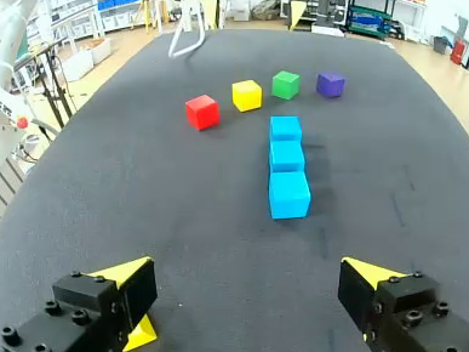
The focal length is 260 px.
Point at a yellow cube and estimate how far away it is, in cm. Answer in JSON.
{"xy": [246, 92], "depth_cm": 32.4}
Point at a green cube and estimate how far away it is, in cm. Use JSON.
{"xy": [285, 83], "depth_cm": 34.9}
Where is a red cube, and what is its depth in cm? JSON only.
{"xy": [201, 108], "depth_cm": 29.5}
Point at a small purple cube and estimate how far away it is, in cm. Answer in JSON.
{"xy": [330, 84], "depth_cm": 35.6}
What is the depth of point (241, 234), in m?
0.213
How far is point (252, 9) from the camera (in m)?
3.532
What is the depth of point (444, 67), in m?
2.771
